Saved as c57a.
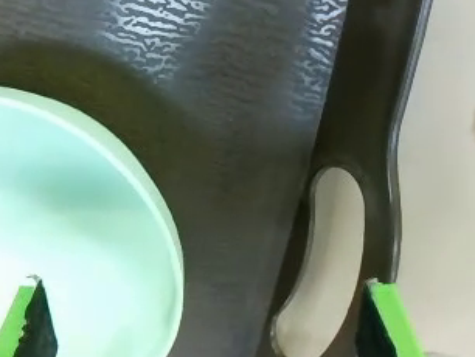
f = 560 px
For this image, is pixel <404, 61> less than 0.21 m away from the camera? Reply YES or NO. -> YES.
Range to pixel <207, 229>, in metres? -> That's 0.208 m.
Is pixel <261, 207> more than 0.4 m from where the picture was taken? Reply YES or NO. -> NO.
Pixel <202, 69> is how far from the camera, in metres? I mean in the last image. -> 0.184 m or so.
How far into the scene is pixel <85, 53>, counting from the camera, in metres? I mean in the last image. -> About 0.181 m.
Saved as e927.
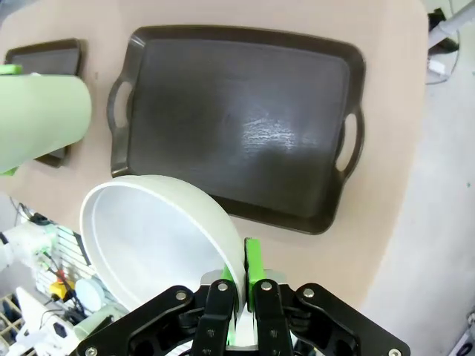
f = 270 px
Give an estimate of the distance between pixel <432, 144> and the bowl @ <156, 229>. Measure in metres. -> Looks like 1.449 m.
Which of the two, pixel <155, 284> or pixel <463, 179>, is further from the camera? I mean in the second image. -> pixel <463, 179>
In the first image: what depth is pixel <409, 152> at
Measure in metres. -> Maybe 0.199 m.
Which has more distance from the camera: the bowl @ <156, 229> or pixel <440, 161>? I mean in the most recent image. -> Pixel <440, 161> sits farther back.
